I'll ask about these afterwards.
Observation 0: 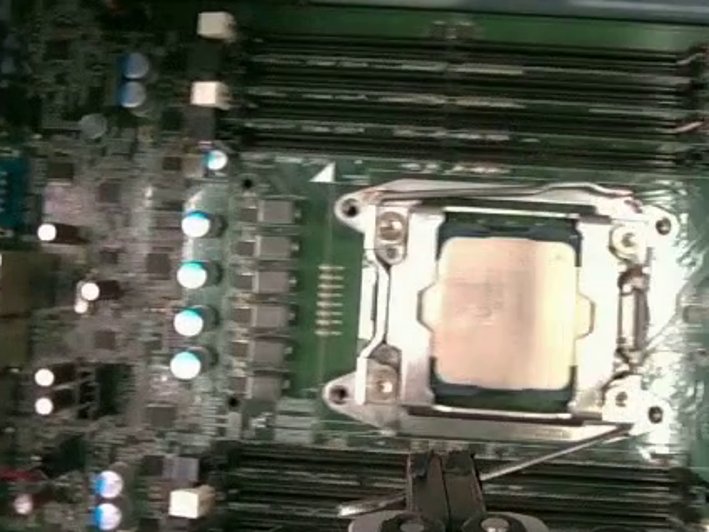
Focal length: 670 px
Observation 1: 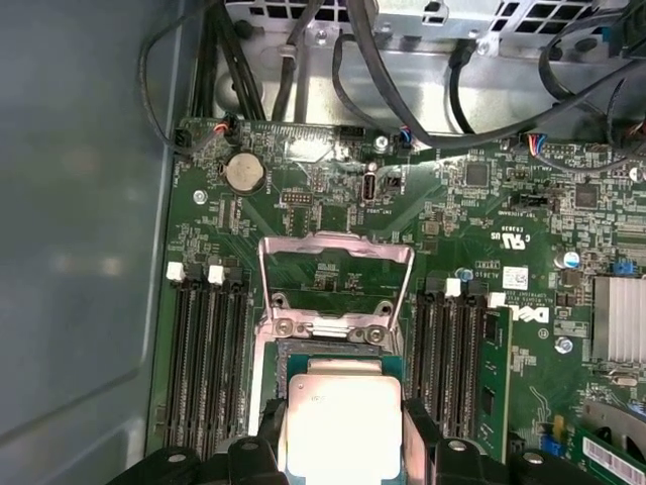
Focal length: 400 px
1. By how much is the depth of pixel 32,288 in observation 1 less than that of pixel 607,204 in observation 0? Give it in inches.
2.7 inches
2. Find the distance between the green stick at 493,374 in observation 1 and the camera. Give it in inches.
7.3 inches
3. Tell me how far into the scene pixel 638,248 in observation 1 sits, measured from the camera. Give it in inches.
8.1 inches
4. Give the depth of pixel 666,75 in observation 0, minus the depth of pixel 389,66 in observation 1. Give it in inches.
-1.7 inches
